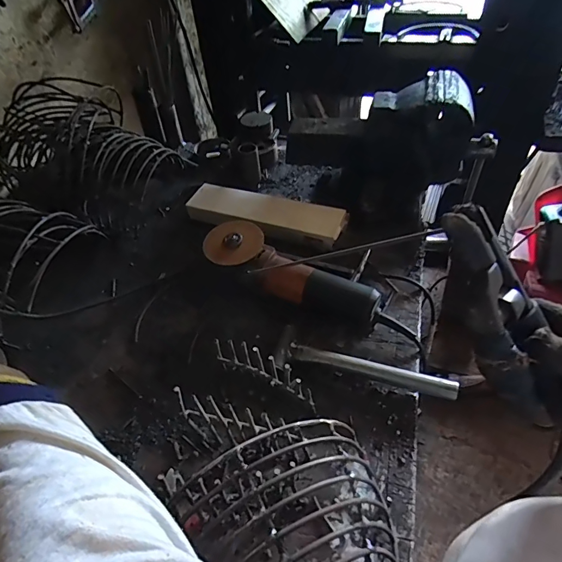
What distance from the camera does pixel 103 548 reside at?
0.231m

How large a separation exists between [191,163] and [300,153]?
28.2cm

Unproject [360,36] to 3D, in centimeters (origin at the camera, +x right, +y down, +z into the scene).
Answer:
(23.8, -73.1, 121.1)

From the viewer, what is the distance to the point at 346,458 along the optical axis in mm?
400

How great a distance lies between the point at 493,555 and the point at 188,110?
5.885ft

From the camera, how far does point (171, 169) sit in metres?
0.939

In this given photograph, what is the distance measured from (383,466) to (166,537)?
28.1cm

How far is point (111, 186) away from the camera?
0.788m

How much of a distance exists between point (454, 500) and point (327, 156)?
1104 millimetres

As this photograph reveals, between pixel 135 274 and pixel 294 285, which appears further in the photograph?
pixel 135 274

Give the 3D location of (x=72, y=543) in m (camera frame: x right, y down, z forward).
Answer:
(-0.119, 0.149, 0.231)

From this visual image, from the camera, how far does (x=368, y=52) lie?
1.260 metres

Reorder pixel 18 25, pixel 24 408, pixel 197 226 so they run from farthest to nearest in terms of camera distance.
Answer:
pixel 18 25 > pixel 197 226 > pixel 24 408

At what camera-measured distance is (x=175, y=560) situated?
0.767ft

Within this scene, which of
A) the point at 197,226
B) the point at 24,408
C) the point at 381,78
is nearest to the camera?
the point at 24,408

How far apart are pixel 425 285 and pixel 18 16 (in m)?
1.053

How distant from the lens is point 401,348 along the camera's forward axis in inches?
22.99

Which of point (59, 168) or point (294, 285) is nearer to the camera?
point (294, 285)

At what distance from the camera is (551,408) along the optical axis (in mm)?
369

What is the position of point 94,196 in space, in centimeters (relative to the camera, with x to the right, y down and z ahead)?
(-34.8, -15.7, 75.7)

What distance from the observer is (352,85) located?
144.1 cm

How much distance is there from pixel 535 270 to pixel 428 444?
0.745 m

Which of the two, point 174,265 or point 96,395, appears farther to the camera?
point 174,265
